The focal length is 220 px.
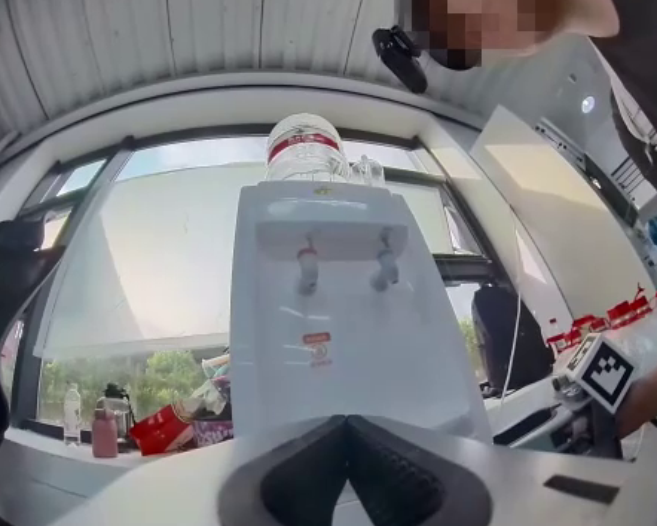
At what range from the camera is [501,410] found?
0.438 meters

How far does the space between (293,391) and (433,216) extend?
1616 millimetres

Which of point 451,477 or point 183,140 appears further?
point 183,140

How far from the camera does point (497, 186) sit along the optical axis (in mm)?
1203

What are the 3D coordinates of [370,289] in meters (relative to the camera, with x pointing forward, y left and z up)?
(0.312, -0.060, -0.036)

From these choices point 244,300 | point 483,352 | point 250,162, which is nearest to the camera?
point 244,300

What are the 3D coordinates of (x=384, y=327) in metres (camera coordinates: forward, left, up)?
(0.279, -0.073, -0.084)

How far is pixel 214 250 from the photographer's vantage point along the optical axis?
1.049m

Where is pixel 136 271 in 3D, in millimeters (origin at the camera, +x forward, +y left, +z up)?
(929, 942, 0)

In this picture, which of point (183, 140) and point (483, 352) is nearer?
point (483, 352)

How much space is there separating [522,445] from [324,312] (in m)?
0.287

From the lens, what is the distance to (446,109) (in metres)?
1.886

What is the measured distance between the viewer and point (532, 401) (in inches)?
17.91

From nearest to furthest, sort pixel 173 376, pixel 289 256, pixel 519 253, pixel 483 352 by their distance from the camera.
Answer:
1. pixel 289 256
2. pixel 173 376
3. pixel 483 352
4. pixel 519 253

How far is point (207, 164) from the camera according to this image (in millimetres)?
1481

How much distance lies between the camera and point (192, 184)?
131.7 cm

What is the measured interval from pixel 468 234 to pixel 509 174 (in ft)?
1.500

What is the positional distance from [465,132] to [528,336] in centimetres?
198.2

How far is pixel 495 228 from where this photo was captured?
47.98 inches

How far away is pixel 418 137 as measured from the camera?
1.995m

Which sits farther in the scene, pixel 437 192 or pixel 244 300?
pixel 437 192

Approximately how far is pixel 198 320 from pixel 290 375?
0.797m

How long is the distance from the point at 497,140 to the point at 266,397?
174.0cm
